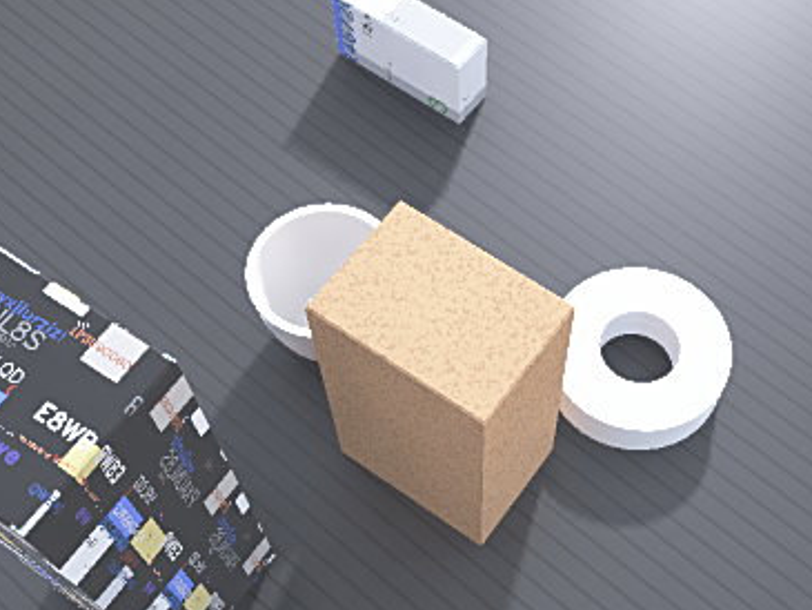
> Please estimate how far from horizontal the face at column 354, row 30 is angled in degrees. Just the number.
90
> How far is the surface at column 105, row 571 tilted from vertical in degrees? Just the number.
0
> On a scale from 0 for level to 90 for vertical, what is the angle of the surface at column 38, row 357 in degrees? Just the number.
0
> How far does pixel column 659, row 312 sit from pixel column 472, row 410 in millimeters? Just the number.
148
